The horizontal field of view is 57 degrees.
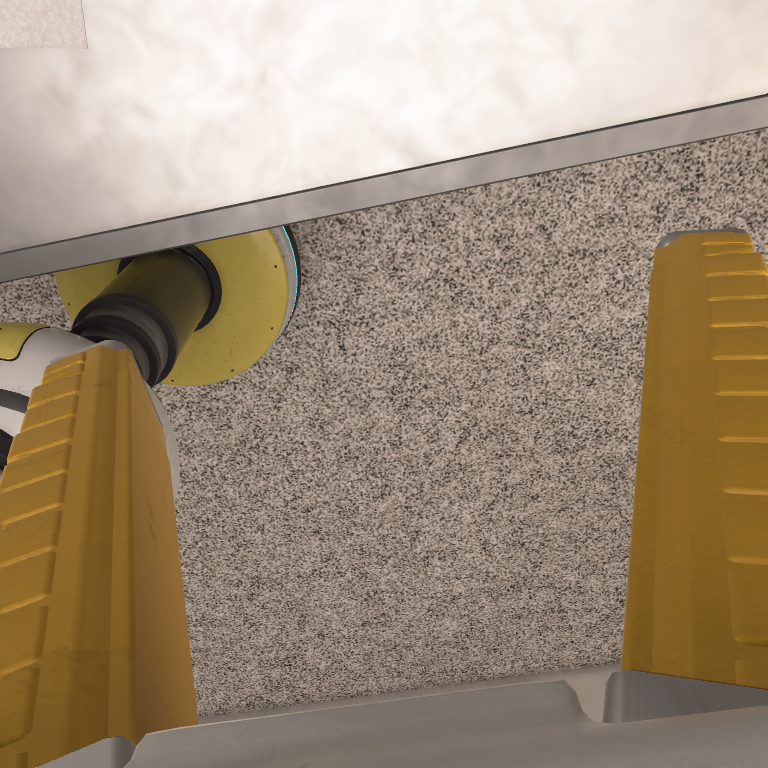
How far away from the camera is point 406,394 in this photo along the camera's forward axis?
1758mm

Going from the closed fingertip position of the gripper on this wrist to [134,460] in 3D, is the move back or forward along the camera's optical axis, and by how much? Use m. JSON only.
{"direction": "back", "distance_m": 0.048}

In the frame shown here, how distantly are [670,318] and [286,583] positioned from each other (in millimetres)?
2058

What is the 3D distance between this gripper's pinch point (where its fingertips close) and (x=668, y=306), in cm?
6.5

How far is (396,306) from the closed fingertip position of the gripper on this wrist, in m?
1.49

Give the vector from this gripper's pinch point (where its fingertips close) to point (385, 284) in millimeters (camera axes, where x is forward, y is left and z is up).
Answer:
(1453, -1, 219)

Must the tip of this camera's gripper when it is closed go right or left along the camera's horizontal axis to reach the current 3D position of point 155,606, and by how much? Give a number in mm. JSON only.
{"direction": "left", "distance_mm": 34}

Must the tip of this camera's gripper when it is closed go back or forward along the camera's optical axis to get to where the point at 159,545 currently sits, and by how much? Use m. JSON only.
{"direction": "back", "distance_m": 0.052}

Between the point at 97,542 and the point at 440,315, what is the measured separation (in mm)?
1580

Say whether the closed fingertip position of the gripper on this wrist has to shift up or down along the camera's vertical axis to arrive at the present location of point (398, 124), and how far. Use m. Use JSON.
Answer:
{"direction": "up", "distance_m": 0.255}

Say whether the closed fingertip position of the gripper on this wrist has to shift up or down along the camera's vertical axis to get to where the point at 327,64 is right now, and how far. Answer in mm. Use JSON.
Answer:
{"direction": "up", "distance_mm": 304}

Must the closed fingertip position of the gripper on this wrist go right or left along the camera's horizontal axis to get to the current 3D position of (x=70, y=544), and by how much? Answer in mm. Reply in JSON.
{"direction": "left", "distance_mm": 45}

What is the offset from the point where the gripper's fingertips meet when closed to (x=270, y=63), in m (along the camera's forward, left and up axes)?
(0.522, 0.114, 0.305)

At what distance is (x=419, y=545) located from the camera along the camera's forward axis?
1.99 m

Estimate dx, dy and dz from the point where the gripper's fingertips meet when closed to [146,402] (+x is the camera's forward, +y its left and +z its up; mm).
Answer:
(-6, 57, -14)

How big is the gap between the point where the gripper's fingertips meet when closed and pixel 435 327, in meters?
1.51

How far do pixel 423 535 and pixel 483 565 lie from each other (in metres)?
0.21

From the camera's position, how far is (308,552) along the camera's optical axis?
6.576 feet

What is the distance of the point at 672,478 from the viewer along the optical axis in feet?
0.28

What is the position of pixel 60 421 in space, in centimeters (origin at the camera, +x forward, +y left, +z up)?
(13.0, 6.0, -0.7)
